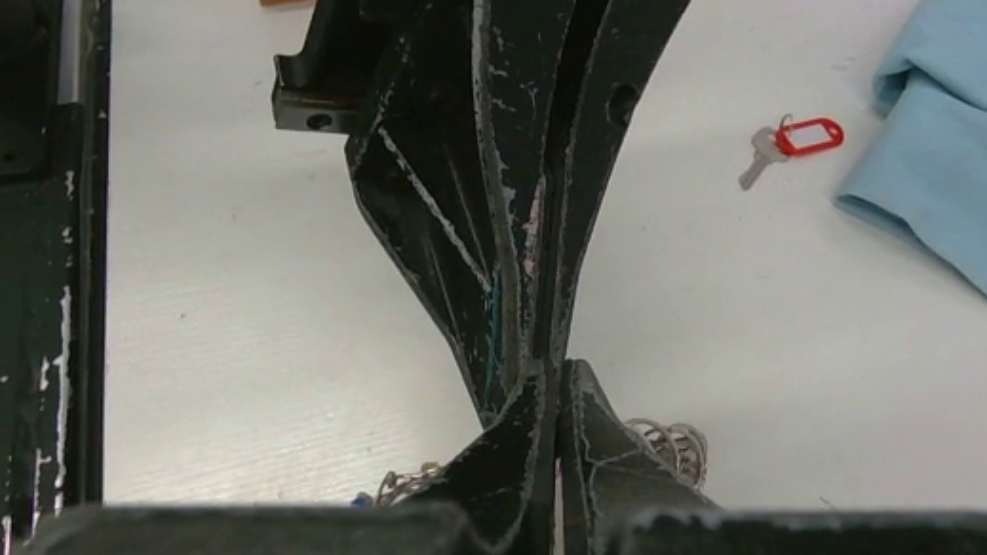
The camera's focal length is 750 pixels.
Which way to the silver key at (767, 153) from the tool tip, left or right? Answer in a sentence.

From the hand's current position, the silver key at (767, 153) is to the right.

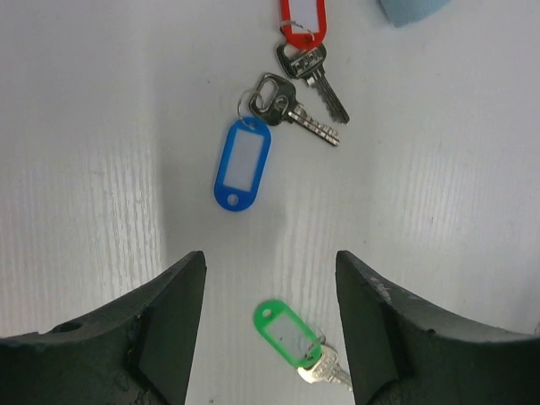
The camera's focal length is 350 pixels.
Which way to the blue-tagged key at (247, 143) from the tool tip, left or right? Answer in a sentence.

From the hand's current position, the blue-tagged key at (247, 143) is to the left.

